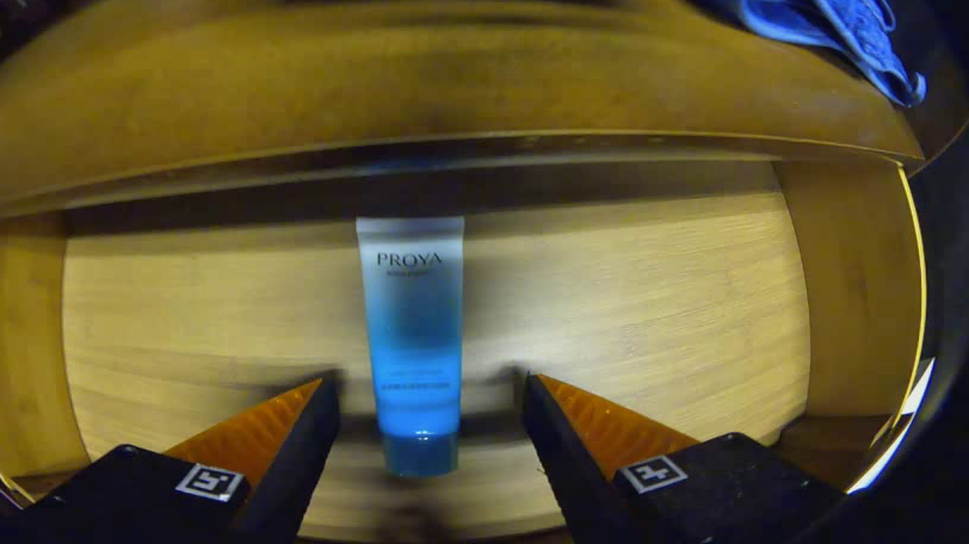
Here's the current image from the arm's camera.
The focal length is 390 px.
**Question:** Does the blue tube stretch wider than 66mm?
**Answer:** nope

